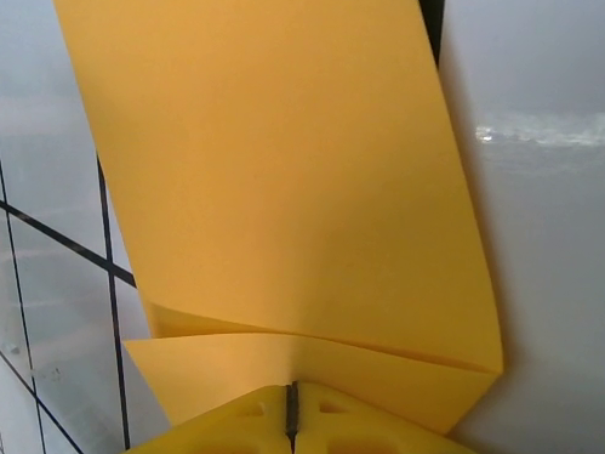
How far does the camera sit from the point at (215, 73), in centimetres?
roughly 9.3 cm
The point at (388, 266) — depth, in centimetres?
roughly 7.5 cm
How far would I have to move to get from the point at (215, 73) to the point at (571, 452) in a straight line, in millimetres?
roughly 84 mm
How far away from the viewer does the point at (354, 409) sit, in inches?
roughly 3.1 in
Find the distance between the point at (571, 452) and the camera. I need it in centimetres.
roughly 6.2 cm
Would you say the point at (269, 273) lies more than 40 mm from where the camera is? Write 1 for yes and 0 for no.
1
